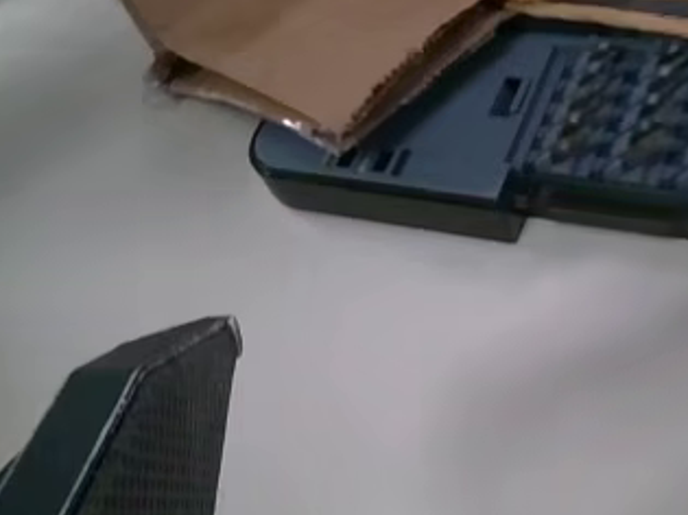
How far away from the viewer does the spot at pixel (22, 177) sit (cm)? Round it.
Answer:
30
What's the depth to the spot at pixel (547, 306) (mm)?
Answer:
196
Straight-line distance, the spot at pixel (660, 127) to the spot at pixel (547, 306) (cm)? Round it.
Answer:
5
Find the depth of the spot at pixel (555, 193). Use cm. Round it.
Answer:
20
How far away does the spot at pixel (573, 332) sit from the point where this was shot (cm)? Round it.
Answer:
19
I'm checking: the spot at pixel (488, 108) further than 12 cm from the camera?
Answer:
yep
